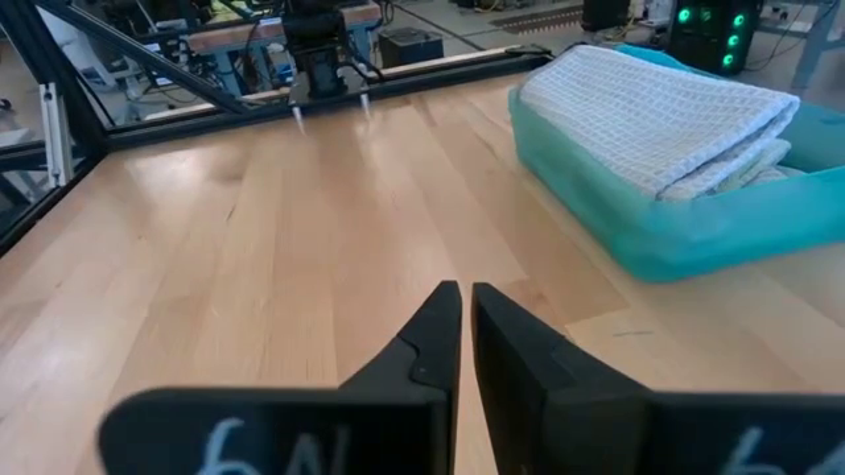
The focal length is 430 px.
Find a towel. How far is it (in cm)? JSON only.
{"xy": [679, 127], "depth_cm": 29.3}
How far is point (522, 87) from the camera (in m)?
0.409
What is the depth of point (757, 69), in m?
1.914
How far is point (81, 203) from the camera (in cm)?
51.5
